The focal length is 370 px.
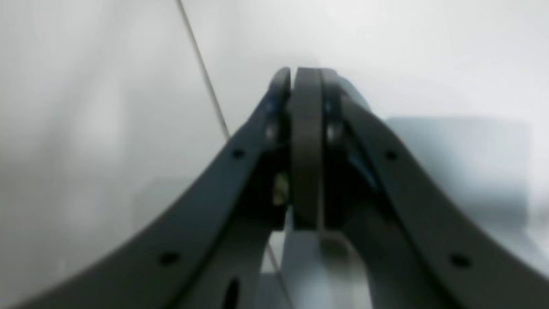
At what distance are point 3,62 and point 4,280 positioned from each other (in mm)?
95

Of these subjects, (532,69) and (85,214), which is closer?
(532,69)

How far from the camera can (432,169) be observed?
0.378 feet

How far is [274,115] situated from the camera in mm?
93

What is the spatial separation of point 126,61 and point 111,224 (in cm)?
6.4

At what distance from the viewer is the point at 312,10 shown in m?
0.110

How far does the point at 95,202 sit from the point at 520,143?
151mm

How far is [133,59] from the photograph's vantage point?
130mm

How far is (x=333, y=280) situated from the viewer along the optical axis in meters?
0.137

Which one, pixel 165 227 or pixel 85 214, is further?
pixel 85 214

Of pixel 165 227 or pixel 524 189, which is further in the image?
pixel 524 189

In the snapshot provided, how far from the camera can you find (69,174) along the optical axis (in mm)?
152

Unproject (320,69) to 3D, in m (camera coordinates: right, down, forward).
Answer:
(0.014, -0.026, 0.113)

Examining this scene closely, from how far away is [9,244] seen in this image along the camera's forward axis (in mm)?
170

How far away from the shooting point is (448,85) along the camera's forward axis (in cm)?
10.7

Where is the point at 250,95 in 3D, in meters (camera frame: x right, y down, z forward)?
(-0.007, -0.019, 0.122)

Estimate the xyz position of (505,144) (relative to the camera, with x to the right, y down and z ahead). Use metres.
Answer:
(0.071, -0.003, 0.108)

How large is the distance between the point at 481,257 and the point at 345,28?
0.077 metres

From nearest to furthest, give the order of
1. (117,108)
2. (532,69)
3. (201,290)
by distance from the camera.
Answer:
(201,290) < (532,69) < (117,108)

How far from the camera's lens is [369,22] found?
0.350 ft

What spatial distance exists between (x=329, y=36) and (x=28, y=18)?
0.347 ft

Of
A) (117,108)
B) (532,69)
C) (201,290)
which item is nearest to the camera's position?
(201,290)

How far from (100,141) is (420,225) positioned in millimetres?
121
